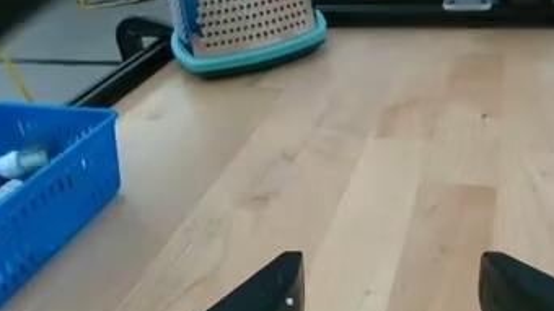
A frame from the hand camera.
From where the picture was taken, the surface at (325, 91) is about 472 millimeters away.
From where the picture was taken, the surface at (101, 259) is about 327 millimeters away.
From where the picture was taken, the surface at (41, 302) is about 305 millimeters away.
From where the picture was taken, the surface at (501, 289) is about 89 millimeters away.
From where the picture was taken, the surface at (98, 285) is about 308 millimeters away.
